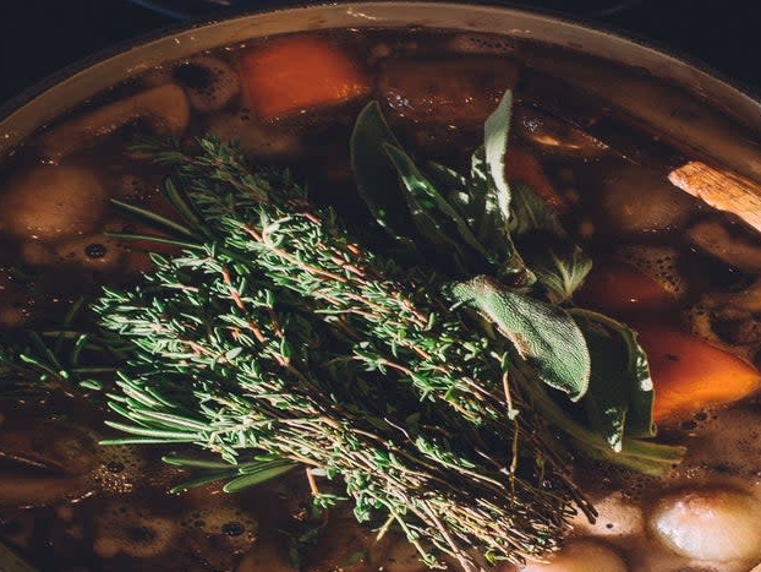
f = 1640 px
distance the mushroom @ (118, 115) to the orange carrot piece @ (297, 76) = 5 cm
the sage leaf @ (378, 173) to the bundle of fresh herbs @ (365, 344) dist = 5 cm
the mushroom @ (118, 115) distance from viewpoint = 44 cm
